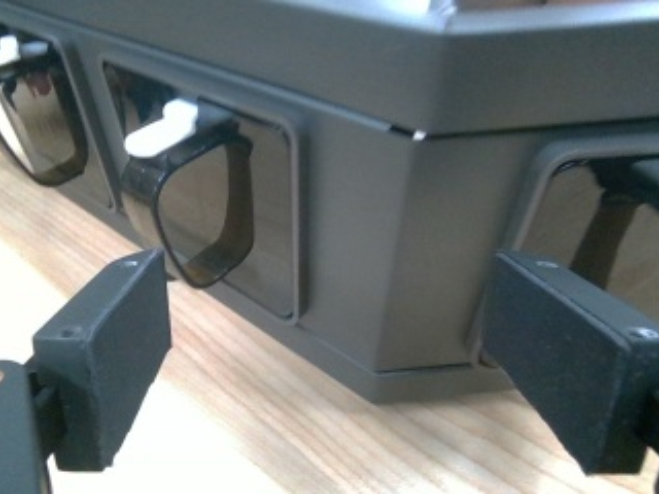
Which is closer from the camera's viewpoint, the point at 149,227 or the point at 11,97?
the point at 149,227

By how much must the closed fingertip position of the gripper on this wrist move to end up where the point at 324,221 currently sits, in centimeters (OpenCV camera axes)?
(0.0, -1.4, 1.6)

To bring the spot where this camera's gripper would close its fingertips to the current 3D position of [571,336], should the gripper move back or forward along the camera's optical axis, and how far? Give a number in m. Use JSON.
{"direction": "back", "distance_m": 0.038}

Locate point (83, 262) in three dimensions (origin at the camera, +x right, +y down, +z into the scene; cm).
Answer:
(-14.2, 0.9, 24.5)

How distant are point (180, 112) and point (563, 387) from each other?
0.12 m

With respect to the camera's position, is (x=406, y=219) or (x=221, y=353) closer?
(x=406, y=219)

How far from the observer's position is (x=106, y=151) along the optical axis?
190mm

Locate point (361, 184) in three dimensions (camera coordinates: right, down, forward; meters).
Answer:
(0.008, -0.016, 0.113)

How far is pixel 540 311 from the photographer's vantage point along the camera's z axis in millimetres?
82

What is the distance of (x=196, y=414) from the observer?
7.16 inches

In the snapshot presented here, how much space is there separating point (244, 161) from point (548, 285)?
92 millimetres

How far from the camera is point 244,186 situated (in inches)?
5.64

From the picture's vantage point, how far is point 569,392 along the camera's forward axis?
77 millimetres

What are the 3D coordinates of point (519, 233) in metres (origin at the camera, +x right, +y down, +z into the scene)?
(0.048, -0.003, 0.118)

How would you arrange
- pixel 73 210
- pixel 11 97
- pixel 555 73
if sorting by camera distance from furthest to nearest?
1. pixel 73 210
2. pixel 11 97
3. pixel 555 73

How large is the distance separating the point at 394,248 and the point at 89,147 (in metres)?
0.16

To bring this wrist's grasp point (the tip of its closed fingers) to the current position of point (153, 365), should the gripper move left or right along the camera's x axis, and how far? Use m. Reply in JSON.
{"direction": "left", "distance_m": 0.033}

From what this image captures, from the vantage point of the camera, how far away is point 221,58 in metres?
0.12

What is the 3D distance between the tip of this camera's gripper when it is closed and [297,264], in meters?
0.03

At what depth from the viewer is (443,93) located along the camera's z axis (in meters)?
0.09

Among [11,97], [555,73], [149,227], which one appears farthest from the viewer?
[11,97]

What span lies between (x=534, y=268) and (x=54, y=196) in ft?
1.01

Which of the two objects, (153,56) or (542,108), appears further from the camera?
(153,56)

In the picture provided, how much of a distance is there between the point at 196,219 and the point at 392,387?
9.3 cm

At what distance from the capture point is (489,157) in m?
0.10

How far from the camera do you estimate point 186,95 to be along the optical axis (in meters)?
0.14

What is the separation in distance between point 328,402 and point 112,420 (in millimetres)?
131
